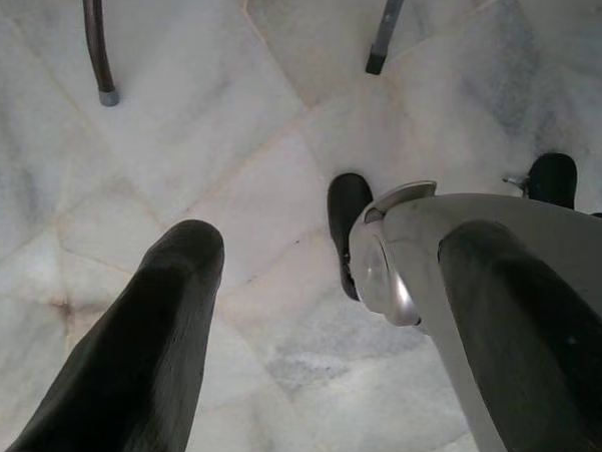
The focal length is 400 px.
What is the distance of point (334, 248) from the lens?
0.61m

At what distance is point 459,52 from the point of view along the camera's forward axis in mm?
568

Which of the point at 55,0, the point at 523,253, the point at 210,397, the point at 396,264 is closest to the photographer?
the point at 523,253

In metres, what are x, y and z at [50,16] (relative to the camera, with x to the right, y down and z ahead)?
(-0.353, -0.296, 0.565)

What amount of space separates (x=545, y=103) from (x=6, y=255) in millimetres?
850

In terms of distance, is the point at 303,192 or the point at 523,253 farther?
the point at 303,192

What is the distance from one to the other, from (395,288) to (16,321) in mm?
671

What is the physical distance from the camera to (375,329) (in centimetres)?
63.1

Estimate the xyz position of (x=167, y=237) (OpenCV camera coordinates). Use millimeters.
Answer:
(-30, 3, 91)

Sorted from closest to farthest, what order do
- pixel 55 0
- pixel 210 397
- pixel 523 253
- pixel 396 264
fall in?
pixel 523 253 → pixel 396 264 → pixel 55 0 → pixel 210 397

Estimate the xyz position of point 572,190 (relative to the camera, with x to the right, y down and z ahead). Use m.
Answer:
(0.394, -0.051, 0.581)

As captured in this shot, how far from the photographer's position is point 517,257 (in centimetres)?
7.9

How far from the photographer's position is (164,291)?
69 millimetres

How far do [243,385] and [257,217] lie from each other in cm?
27.5

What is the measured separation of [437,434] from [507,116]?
20.13 inches

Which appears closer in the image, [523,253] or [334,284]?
[523,253]

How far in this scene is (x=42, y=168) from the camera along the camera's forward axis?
1.989 ft

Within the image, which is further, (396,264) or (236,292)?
(236,292)

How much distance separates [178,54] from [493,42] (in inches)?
17.55

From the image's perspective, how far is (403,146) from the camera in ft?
1.94

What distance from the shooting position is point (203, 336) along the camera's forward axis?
0.289 ft

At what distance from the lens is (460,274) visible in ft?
0.30

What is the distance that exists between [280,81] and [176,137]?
0.17 meters
